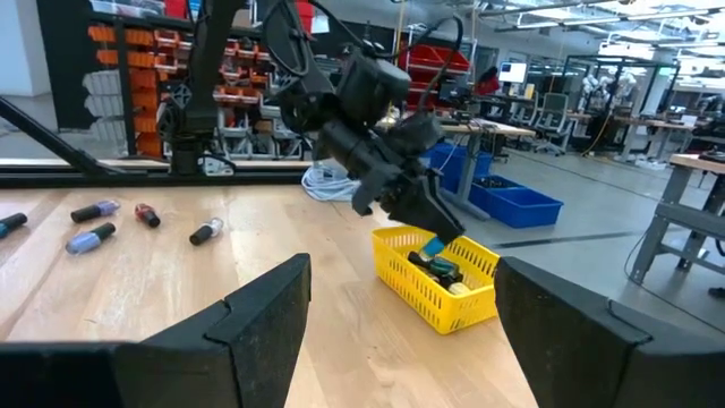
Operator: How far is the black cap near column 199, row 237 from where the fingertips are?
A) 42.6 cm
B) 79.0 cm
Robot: A
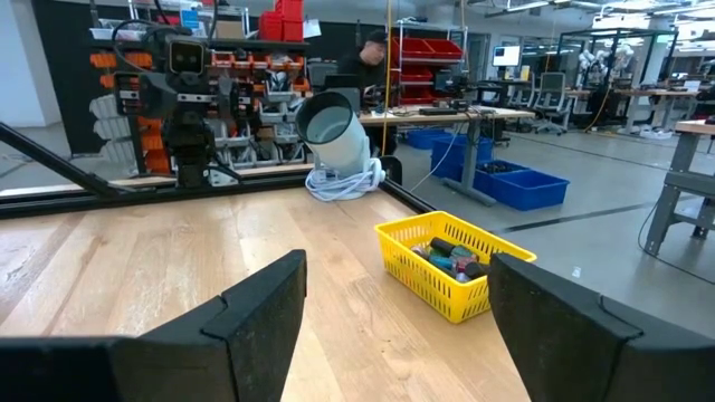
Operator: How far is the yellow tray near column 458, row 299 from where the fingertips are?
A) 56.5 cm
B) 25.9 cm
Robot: B
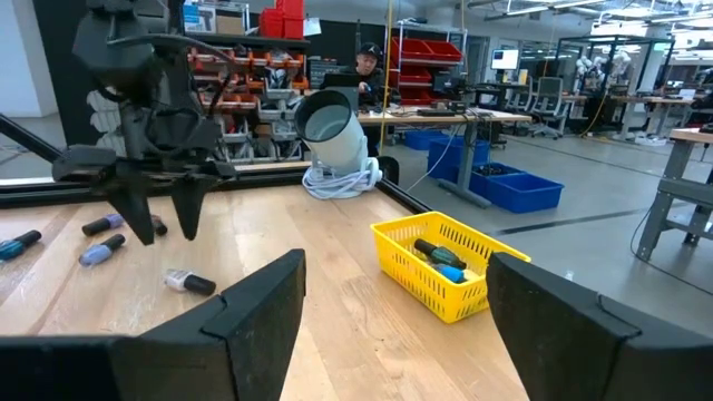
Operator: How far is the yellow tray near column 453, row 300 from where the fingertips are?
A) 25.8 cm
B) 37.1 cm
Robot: A
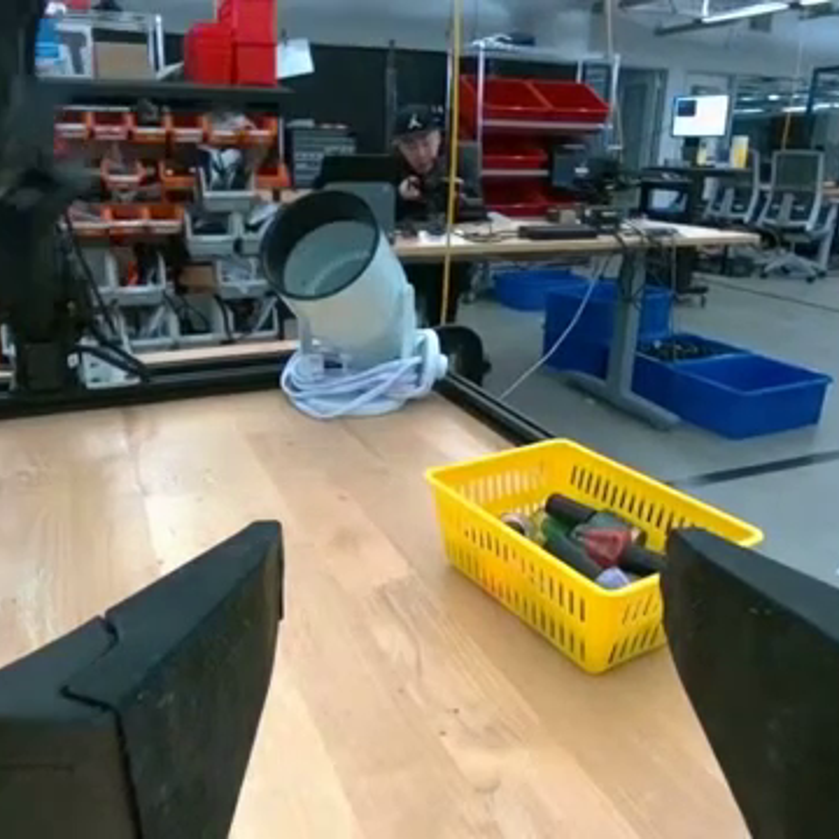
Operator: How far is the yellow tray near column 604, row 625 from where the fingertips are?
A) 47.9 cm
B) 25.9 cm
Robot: B
